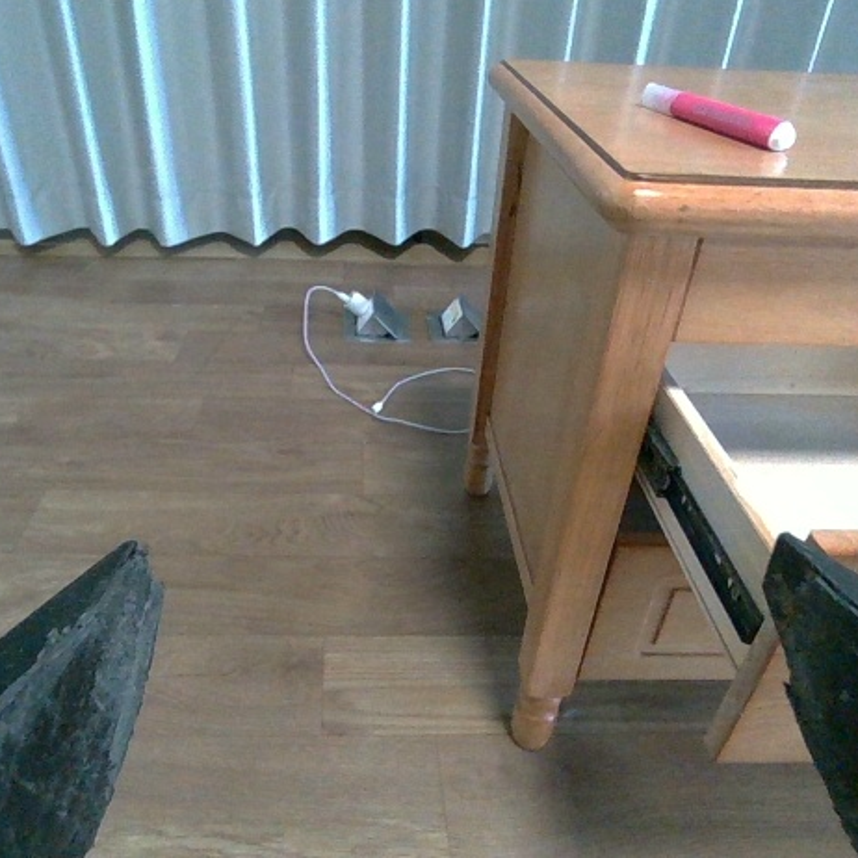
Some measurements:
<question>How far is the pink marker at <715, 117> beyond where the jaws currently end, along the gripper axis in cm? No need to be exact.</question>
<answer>40 cm.</answer>
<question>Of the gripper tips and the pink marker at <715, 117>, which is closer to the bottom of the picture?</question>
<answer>The gripper tips.</answer>
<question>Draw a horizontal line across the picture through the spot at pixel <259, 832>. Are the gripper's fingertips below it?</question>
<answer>No.</answer>
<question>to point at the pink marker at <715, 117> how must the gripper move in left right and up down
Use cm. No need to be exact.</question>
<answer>19 cm to the right, 1 cm up.</answer>
